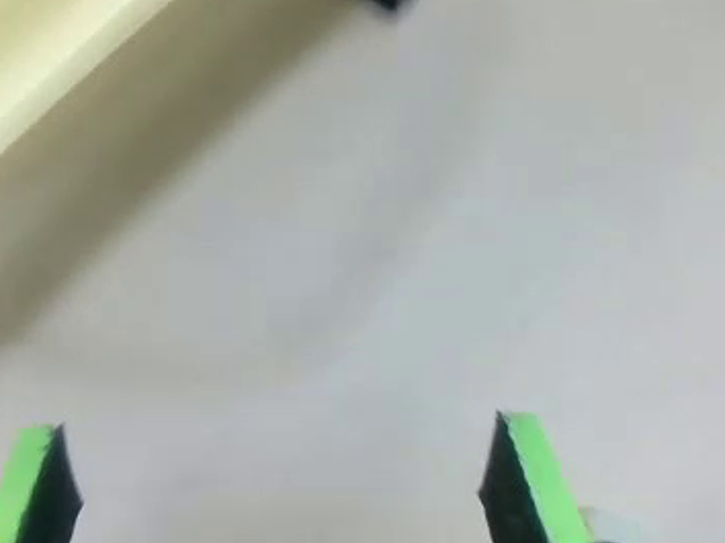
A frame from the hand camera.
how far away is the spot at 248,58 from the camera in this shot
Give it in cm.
39.7
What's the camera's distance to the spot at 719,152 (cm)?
39.7
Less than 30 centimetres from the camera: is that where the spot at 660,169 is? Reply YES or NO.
NO
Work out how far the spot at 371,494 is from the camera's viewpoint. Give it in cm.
35.7
